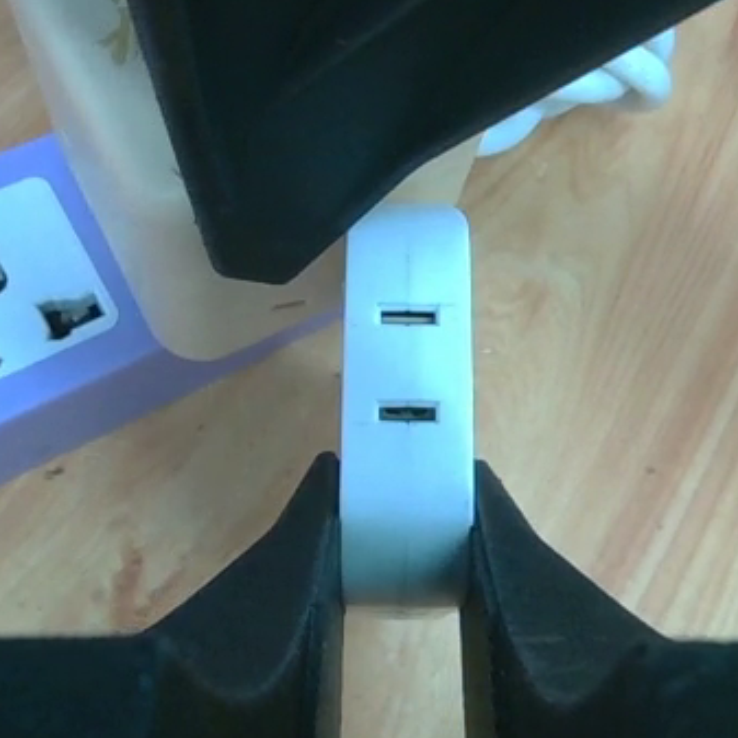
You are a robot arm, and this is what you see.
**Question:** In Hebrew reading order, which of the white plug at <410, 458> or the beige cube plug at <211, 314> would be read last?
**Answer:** the beige cube plug

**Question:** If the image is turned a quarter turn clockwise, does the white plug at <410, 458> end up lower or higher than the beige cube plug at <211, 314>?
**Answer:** lower

